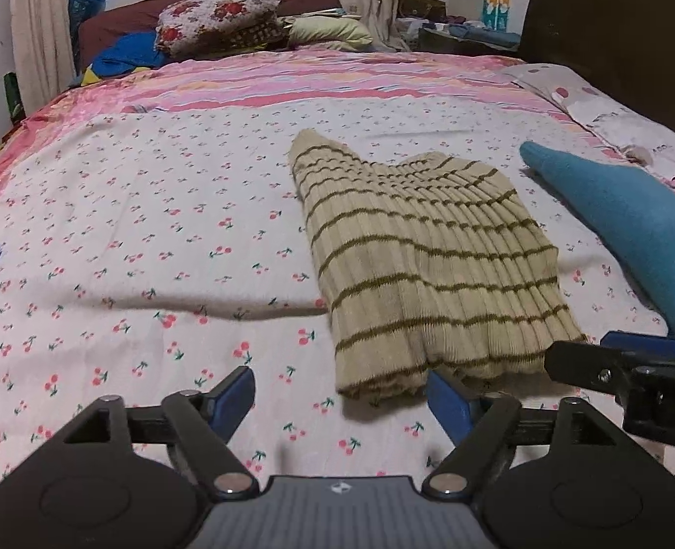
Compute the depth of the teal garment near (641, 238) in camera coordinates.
27.2 centimetres
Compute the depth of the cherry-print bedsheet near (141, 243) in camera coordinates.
29.8 centimetres
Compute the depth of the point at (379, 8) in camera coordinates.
169.0 centimetres
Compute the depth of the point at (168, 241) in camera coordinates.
29.8 centimetres
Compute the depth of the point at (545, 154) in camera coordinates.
39.0 centimetres
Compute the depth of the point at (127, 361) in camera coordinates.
21.9 centimetres
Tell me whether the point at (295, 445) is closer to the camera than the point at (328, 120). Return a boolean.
true
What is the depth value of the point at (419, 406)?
21.0 centimetres
